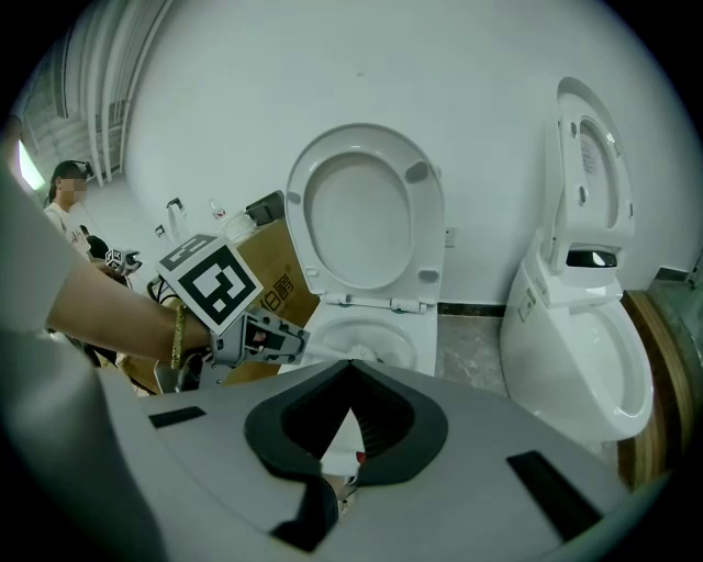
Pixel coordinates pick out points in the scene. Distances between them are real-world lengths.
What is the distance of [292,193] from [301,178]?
0.142ft

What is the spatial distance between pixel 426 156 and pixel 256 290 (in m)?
0.313

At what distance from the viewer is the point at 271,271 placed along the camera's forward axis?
57.2 centimetres

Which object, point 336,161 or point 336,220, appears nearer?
point 336,161

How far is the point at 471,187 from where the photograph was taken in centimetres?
44.1

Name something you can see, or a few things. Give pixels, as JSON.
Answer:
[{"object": "person", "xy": [66, 203]}]

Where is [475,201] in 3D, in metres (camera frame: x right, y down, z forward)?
(0.424, -0.271, 0.466)

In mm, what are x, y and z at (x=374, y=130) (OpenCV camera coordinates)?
(38, -260, 229)

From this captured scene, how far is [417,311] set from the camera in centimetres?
39.3

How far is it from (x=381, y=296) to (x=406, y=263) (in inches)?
5.08

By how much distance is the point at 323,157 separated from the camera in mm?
284

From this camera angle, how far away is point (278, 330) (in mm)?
191

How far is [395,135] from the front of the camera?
0.223 metres

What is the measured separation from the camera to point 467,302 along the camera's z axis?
0.715 metres

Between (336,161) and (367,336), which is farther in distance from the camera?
(367,336)

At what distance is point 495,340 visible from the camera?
0.621 metres

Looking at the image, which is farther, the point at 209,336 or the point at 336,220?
the point at 336,220

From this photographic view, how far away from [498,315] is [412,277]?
2.397ft
